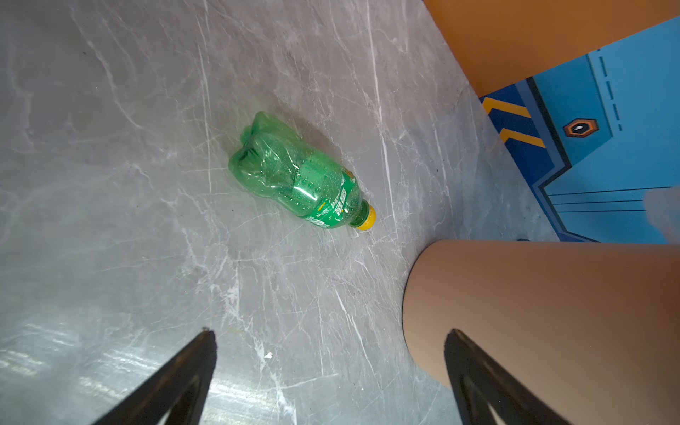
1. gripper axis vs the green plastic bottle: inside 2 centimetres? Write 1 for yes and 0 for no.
0
